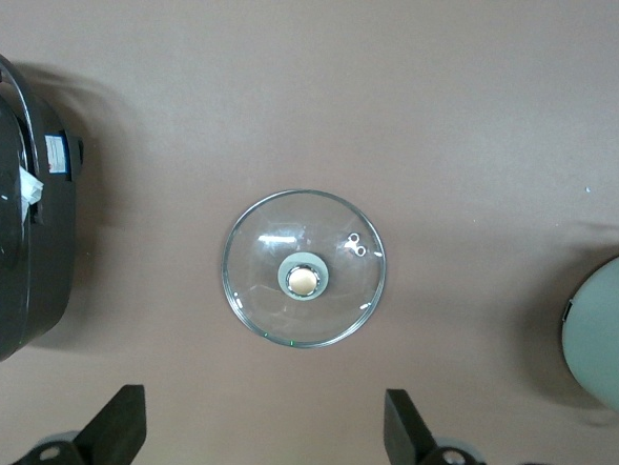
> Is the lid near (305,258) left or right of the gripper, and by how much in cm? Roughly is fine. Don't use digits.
three centimetres right
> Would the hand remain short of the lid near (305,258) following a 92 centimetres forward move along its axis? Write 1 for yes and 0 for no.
0
